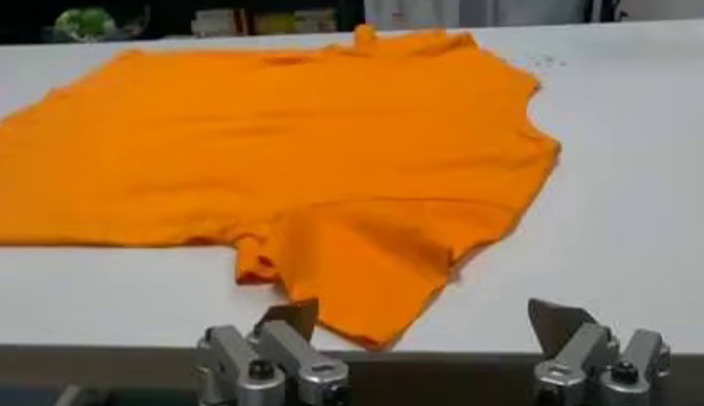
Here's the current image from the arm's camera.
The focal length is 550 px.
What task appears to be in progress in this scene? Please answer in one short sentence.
A robot appears to be preparing to fold or flatten a garment laid out on a table.
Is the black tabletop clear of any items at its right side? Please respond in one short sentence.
The tabletop is white rather than black, and its right side is largely clear apart from a few small dark marks.
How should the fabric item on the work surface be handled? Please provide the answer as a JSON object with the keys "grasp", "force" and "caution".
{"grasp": "pinch the fabric at an edge or corner", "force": "gentle", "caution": "lift slowly to avoid bunching or adding creases"}
what is distance of point 93,146 to the camera
[centimeters] Roughly is fine. Digits only.
52
Give me the range from the camera to point 540,153. [centimeters] Roughly is fine. Digits only.
43
